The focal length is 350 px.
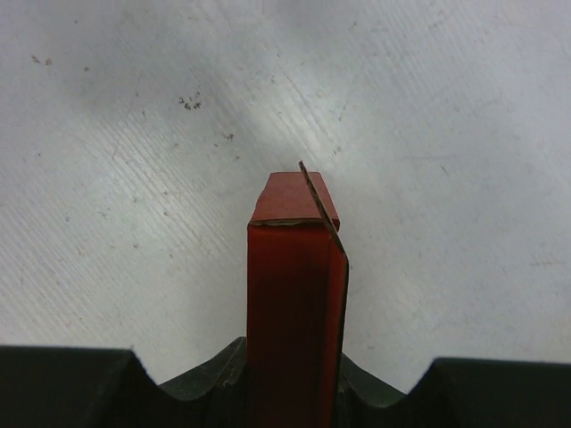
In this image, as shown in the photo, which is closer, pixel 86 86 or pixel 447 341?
pixel 86 86

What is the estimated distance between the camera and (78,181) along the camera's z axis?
0.18 metres

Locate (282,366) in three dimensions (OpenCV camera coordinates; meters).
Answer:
(0.000, 0.041, 0.094)

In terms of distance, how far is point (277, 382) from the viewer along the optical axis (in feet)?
0.32

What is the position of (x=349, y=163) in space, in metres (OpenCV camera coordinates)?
(0.035, -0.026, 0.185)

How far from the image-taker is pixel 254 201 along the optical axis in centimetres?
18.6

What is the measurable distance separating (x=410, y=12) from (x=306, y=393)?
0.18 m

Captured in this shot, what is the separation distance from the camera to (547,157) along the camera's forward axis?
0.623ft

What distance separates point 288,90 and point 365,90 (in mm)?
40

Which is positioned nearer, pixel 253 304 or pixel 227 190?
pixel 253 304

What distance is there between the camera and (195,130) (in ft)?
0.59

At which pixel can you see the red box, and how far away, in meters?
[294,285], 0.088 meters

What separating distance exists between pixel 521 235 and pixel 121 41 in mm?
236

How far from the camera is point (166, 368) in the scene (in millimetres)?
197

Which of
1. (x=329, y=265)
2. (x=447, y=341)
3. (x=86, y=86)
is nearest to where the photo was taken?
(x=329, y=265)

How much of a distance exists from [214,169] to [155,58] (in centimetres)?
6.2

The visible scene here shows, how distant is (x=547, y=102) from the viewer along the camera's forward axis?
18.6 centimetres

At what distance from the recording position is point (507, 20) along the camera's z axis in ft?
0.59
